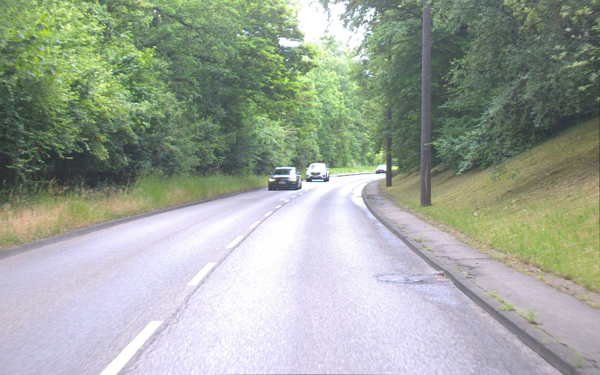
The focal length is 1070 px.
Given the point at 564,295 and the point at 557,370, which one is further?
the point at 564,295

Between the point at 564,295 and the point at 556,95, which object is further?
the point at 556,95

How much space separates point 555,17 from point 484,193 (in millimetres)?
10351

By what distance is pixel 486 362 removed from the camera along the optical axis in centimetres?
841

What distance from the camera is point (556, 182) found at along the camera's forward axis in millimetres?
26337

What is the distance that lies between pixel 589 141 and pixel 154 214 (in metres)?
13.4

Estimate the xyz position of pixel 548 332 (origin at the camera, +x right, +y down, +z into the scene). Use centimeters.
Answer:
(217, 128, 928)

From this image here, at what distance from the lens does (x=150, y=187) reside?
34.4 m

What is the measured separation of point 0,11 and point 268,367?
981 cm

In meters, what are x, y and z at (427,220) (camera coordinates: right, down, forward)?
(3.37, 0.95, 27.79)

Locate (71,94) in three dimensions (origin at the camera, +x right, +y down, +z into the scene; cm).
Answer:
(-461, -181, 2183)

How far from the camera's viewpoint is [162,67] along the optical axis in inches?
1589

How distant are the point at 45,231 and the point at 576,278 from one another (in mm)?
10752

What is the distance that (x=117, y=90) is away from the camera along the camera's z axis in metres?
28.3

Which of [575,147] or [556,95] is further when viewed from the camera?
[575,147]

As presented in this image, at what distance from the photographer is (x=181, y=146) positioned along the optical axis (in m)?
41.7

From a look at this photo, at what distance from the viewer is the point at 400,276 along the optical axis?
49.1 feet

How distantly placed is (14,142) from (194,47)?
24.9 metres

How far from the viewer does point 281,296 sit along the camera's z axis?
492 inches

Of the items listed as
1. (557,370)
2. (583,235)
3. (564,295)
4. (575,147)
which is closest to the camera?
(557,370)

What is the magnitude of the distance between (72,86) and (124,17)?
72.9 feet

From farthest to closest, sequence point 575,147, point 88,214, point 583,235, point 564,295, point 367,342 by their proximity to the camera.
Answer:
point 575,147, point 88,214, point 583,235, point 564,295, point 367,342

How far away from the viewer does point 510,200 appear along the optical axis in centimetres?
2680
